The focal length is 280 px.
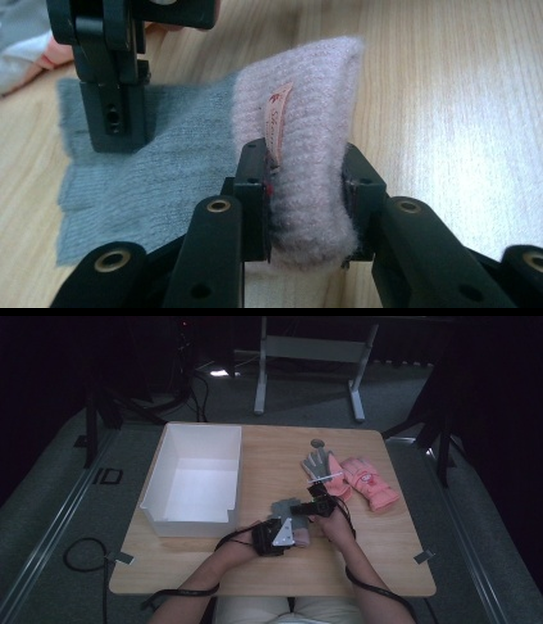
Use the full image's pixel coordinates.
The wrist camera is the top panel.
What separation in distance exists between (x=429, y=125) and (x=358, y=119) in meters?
0.031

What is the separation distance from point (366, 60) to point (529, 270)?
0.381ft

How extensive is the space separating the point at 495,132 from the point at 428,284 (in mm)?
96

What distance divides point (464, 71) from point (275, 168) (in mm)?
103

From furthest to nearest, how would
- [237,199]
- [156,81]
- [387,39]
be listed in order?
[156,81] → [387,39] → [237,199]

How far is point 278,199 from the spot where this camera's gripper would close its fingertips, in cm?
2.6

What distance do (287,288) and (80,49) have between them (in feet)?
0.387

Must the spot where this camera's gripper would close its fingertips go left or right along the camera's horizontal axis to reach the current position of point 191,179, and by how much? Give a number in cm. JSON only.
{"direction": "left", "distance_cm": 4.5}

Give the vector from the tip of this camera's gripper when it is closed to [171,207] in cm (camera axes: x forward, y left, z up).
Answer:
(0.4, 5.2, -1.5)

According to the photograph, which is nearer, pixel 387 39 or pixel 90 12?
pixel 90 12

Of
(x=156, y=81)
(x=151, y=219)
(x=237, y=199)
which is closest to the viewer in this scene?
(x=237, y=199)

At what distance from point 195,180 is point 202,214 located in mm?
58

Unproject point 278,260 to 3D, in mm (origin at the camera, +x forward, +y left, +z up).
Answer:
(88, -2, -34)

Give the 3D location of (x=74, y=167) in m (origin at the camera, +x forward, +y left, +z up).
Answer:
(0.156, 0.111, -0.007)

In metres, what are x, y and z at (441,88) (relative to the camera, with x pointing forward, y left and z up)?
(0.127, -0.078, 0.031)

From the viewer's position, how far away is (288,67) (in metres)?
0.111

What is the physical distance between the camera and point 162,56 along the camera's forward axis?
0.638 feet

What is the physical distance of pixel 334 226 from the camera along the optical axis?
3.15 inches

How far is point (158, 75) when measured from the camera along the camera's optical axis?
0.187m

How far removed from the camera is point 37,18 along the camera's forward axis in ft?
0.651

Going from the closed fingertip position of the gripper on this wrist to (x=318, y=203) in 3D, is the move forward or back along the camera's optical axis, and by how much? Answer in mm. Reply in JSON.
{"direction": "back", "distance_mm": 32}

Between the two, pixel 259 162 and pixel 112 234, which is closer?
pixel 259 162

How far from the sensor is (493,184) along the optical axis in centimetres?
10.5

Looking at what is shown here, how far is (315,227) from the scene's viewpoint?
8.0cm

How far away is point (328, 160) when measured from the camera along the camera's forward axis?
8.6cm

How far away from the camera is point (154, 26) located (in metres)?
0.213

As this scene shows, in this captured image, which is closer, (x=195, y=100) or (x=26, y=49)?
(x=195, y=100)
